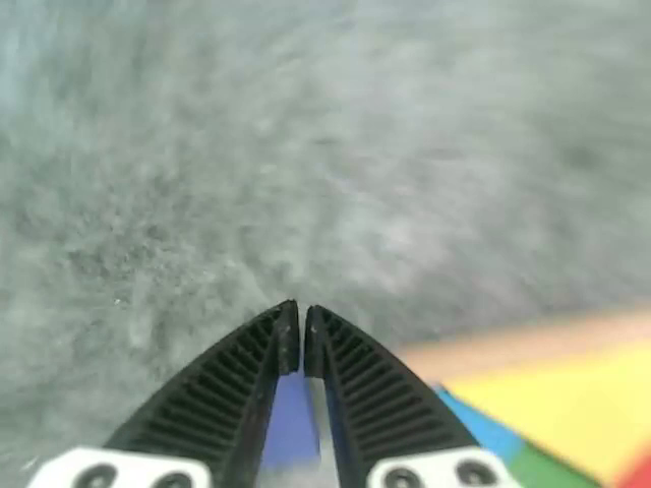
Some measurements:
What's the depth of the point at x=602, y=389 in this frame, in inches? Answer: 5.9 in.
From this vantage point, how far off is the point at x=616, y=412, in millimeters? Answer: 151 mm.
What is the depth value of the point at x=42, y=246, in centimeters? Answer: 13.2 cm.
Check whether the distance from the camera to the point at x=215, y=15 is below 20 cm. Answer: Yep.
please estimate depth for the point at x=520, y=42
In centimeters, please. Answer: 12.4 cm.
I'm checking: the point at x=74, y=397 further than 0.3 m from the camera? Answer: Nope.
